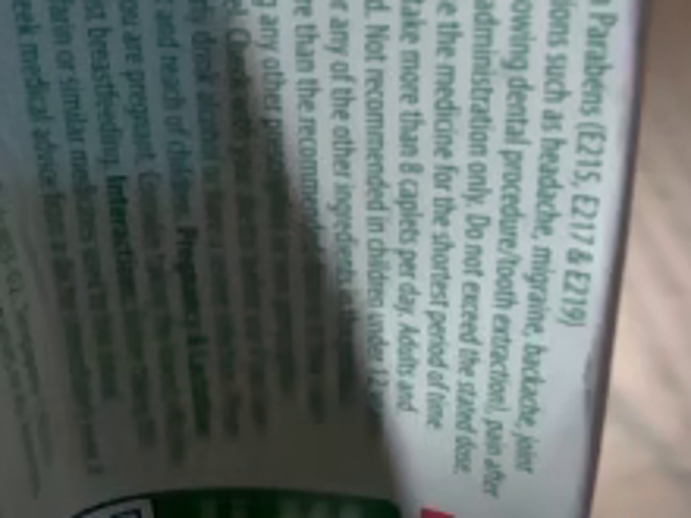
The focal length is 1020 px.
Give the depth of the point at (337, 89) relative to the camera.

I'd say 6.2cm.

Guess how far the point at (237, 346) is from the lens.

Looks like 6.8cm.

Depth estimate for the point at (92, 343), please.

Depth: 6.6cm.

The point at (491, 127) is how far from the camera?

It's roughly 6.3cm from the lens.

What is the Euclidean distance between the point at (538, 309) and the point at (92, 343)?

Best guess: 2.9cm.

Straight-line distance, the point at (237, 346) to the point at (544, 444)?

approx 2.1cm

